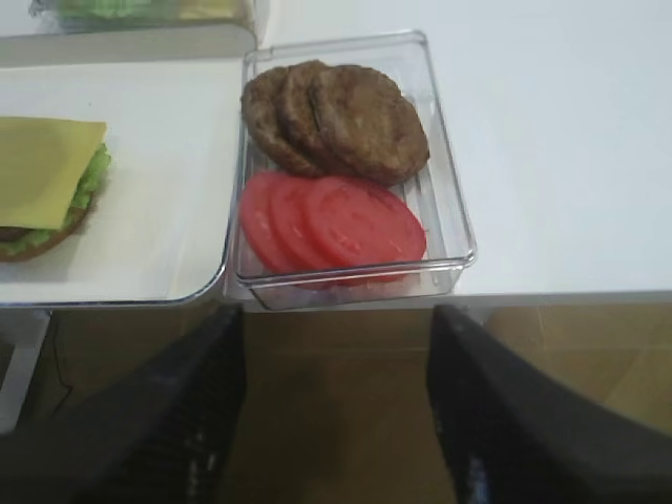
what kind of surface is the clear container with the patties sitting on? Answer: It's sitting on a smooth white tabletop.
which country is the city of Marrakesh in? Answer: Morocco
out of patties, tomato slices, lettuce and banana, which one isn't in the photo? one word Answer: Banana
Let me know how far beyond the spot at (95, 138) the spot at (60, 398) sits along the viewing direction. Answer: 78.6 centimeters
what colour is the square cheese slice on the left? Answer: The cheese slice is yellow.
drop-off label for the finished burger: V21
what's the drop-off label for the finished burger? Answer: The finished burger's drop-off label is V21.
